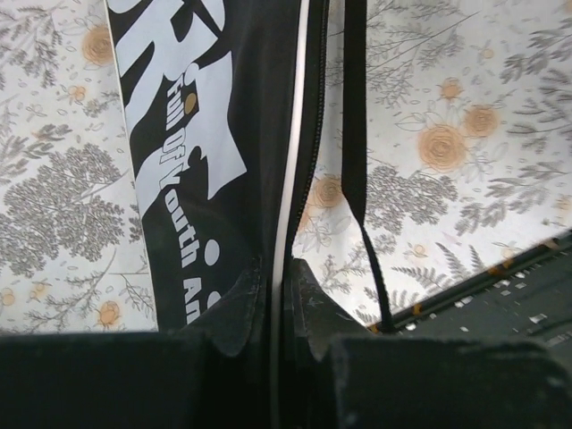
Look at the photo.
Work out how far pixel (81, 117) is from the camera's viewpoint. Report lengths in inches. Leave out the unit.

13.9

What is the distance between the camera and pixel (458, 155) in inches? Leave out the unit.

13.0

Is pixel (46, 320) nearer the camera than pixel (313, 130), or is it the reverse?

pixel (313, 130)

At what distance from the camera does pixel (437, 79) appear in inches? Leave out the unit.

13.4

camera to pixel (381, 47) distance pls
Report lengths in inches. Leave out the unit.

13.7

